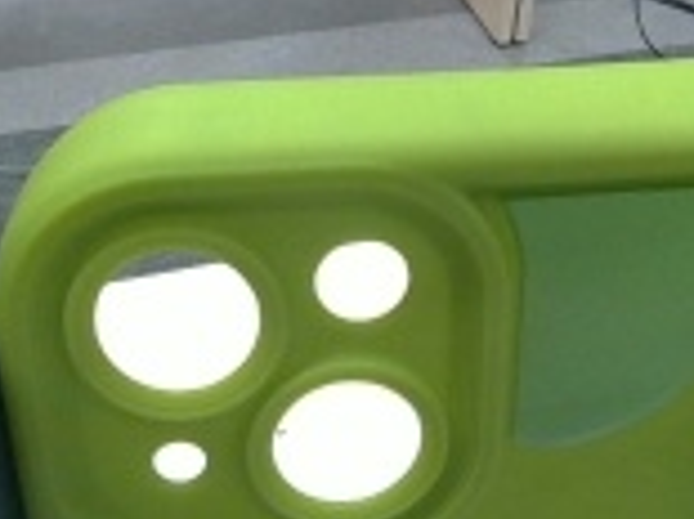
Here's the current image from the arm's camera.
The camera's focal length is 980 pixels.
How far apart, point to point, are the phone case at pixel <449, 427> and pixel <82, 69>? A rough figure will do.
1.75 m

If you stretched a string from pixel <230, 73> straight to pixel <593, 185>, how long would it be? A rough figure will do.
1.69 m

From the camera, how far is the phone case at pixel <449, 427>? A rough figure will do.
0.08 m

Does the gap between the lens and pixel <405, 252> exceed 0.1 m? (Y/N)
N

Camera-to-pixel <82, 69> range? A rough figure will do.
1.72 m

Give me the depth of pixel <230, 73>. A rough figure will do.
1.71 m

